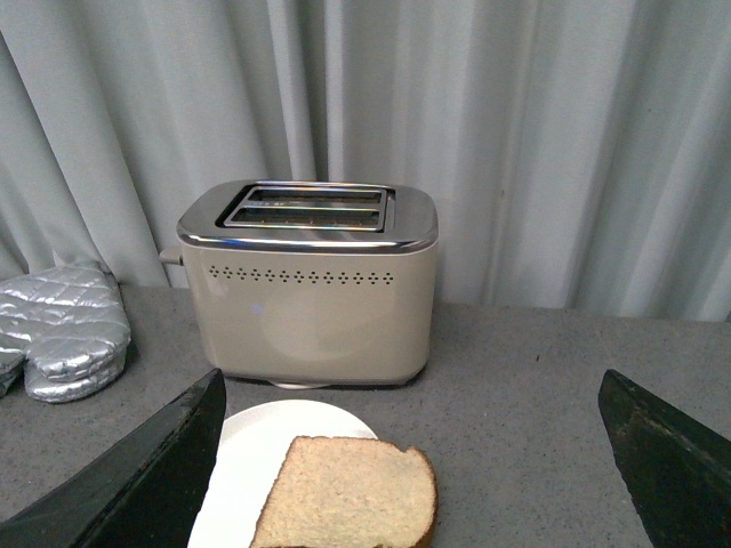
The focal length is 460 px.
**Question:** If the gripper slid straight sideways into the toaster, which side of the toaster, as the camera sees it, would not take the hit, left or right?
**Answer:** left

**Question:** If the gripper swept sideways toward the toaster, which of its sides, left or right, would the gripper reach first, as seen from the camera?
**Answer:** right

